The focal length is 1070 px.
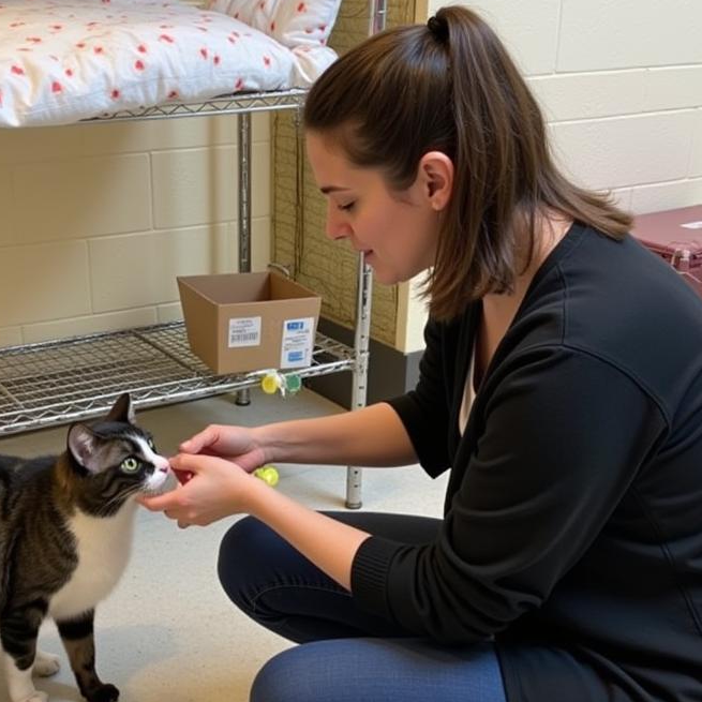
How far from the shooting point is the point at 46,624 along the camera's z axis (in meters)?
1.83

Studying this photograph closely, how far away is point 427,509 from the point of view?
7.30ft

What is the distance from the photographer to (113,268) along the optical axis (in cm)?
261

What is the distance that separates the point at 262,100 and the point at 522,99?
1.02 metres

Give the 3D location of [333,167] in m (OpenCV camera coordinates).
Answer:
(-0.02, -0.19, 1.13)

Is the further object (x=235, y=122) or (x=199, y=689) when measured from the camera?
(x=235, y=122)

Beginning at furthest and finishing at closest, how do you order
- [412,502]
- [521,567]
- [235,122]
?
1. [235,122]
2. [412,502]
3. [521,567]

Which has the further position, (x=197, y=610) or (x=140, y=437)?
(x=197, y=610)

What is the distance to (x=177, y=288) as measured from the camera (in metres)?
2.73

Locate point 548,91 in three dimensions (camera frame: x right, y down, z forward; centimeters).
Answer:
(48, -63, 271)

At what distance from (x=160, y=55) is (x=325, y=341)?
2.69ft

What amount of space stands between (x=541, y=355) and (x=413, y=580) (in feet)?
0.92

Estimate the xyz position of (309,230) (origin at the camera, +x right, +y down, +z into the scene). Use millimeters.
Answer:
(-106, -300, 2707)

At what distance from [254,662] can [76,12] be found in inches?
48.9

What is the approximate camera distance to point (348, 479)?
7.18 ft

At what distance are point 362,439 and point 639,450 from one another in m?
0.54

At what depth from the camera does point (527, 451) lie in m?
1.01

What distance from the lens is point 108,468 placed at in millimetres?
1423

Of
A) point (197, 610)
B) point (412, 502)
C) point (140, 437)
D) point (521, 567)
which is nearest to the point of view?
point (521, 567)

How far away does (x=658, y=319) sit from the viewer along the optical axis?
3.39 feet

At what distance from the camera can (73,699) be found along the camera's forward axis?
1607 mm

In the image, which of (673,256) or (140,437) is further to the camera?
(673,256)

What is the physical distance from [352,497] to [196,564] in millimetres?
382
